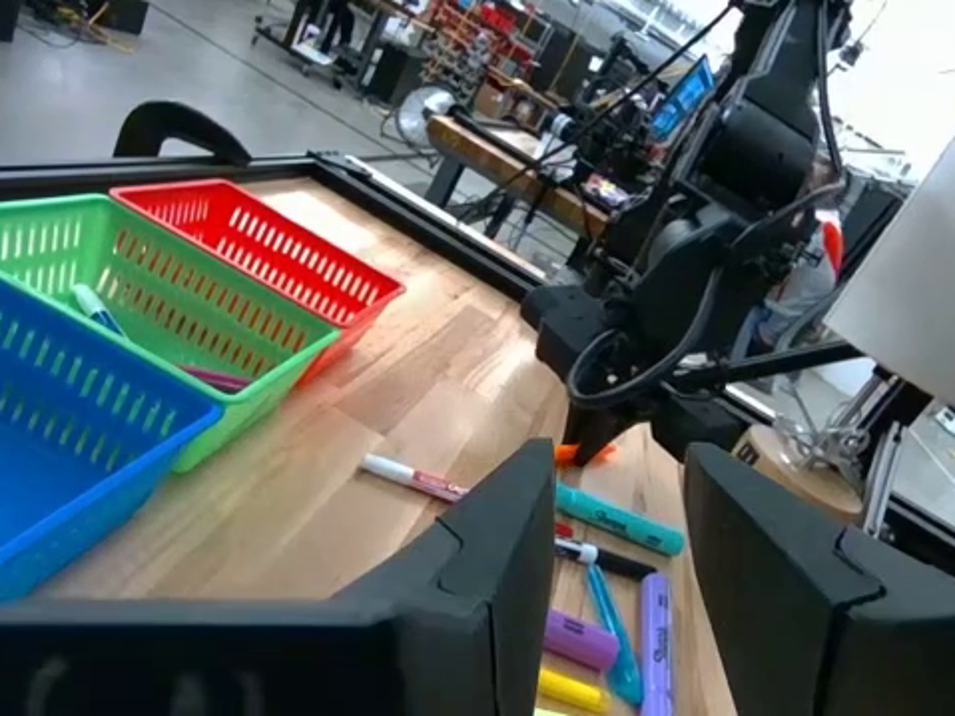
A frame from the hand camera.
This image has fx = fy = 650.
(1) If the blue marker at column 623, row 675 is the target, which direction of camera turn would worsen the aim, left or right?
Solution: left
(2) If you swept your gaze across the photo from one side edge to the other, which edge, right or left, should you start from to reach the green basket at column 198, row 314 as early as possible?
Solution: left
